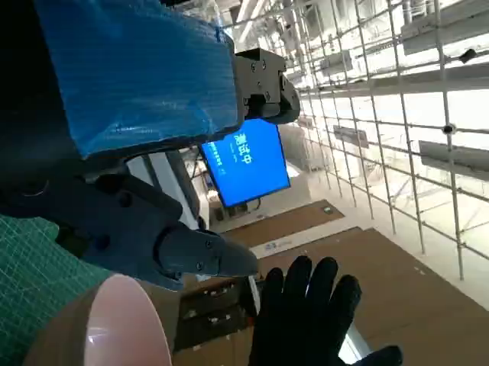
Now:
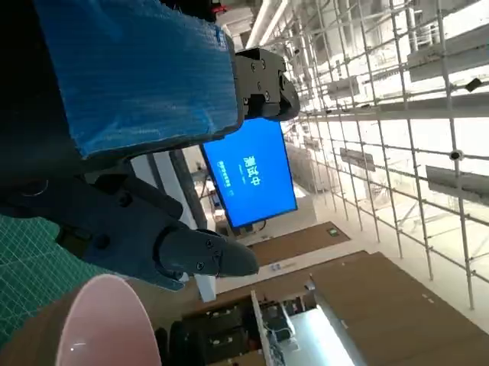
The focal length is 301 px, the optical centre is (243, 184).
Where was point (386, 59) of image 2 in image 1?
[380, 32]
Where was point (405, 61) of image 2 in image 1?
[399, 33]
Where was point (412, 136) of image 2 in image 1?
[405, 111]
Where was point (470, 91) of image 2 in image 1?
[464, 62]
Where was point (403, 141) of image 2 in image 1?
[397, 116]
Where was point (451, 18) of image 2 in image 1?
out of view
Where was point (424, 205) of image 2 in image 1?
[417, 180]
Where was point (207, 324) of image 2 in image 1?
[205, 303]
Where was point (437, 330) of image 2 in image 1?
[428, 300]
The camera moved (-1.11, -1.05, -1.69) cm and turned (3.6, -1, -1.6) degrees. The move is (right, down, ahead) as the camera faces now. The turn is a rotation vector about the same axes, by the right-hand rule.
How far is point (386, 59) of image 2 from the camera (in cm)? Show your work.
In image 1: (380, 32)
Lens distortion: small
Corrected for the turn = (380, 32) rotated by (-3.6, 1, 1.6) degrees = (386, 58)
Disparity in y = 58 − 59 = -1 px, too small to triangulate
Depth ≈ 334.3 cm
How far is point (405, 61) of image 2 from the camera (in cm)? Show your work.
In image 1: (399, 33)
Lens distortion: small
Corrected for the turn = (399, 33) rotated by (-3.6, 1, 1.6) degrees = (405, 59)
Disparity in y = 59 − 61 = -2 px, too small to triangulate
Depth ≈ 308.6 cm
